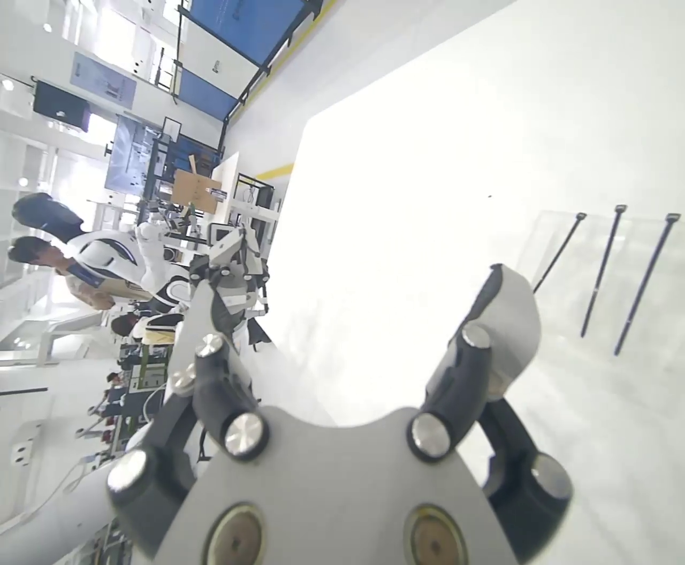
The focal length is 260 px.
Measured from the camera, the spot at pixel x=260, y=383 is 233.5 cm away.
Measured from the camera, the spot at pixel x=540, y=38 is 24.3 cm away.
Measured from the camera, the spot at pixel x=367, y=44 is 153.1 cm away.
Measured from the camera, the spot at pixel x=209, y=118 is 449.4 cm away.
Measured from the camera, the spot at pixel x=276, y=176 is 240.2 cm away.
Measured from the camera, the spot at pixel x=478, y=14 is 99.7 cm away.
